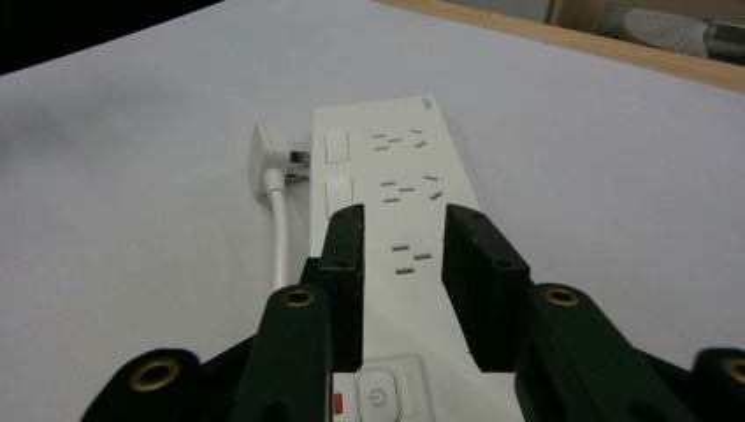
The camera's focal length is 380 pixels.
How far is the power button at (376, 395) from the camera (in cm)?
12.3
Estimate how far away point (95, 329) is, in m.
0.181
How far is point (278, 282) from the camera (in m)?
0.171
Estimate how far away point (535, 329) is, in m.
0.067
